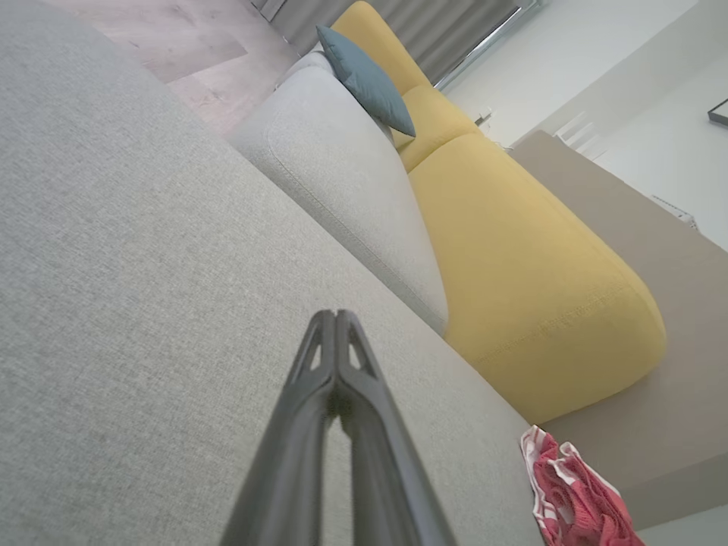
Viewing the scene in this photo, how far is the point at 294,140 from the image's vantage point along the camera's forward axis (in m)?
0.652

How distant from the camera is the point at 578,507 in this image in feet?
1.327

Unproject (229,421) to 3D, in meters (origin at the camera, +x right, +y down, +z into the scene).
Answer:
(-0.073, 0.080, 0.191)

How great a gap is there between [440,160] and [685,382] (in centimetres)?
109.2

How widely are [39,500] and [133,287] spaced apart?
10.6 cm

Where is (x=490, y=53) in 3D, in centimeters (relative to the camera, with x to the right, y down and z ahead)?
(99.4, -174.0, 305.9)

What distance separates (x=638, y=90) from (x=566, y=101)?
32.2 cm

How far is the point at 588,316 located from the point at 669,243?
1.658 feet

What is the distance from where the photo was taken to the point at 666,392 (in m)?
0.794

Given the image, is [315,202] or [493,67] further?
[493,67]

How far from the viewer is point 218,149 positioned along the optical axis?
1.237ft

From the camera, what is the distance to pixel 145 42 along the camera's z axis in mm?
1185

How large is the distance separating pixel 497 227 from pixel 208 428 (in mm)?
958

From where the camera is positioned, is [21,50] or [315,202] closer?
[21,50]

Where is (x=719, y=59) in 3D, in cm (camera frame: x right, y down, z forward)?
(157.0, -94.6, 170.2)

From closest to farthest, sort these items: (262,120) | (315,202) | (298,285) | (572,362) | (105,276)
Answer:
(105,276)
(298,285)
(315,202)
(262,120)
(572,362)

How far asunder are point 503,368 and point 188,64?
1475 mm

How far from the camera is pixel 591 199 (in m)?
1.318

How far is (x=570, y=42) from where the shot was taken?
219.1cm

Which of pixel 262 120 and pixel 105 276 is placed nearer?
pixel 105 276

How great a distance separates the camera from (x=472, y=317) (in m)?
0.848

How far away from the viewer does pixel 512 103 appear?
7.179ft

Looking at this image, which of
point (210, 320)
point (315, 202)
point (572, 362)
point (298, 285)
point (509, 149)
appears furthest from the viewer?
point (509, 149)
